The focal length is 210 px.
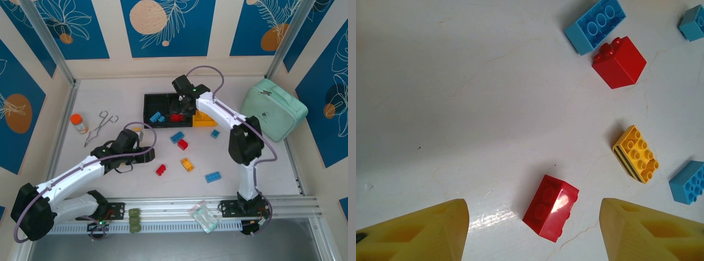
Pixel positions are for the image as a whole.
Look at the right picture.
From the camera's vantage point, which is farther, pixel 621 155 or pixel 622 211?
pixel 621 155

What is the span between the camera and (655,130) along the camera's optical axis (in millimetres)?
281

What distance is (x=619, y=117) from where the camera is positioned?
25.2cm

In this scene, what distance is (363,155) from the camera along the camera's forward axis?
0.14 m

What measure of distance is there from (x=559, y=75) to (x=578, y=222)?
154 mm

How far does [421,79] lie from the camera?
16.0 centimetres

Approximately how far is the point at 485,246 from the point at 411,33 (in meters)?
0.18

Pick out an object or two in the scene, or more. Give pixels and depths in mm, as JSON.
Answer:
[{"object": "red lego", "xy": [551, 208], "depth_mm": 175}]

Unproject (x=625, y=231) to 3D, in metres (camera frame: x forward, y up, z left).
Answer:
(0.069, -0.033, -0.031)

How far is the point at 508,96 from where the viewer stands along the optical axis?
19.1 centimetres

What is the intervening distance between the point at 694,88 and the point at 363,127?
411 millimetres

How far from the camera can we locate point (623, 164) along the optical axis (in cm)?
24.8

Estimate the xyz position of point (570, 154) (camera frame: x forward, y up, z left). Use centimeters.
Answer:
(22.0, -2.5, -4.1)

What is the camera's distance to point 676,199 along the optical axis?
0.30 meters

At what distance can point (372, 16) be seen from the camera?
14.6 centimetres

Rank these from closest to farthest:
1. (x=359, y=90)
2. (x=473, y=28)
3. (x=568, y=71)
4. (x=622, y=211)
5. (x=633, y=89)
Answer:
1. (x=622, y=211)
2. (x=359, y=90)
3. (x=473, y=28)
4. (x=568, y=71)
5. (x=633, y=89)

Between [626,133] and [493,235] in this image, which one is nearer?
[493,235]

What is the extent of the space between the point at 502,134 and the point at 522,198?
0.06 meters
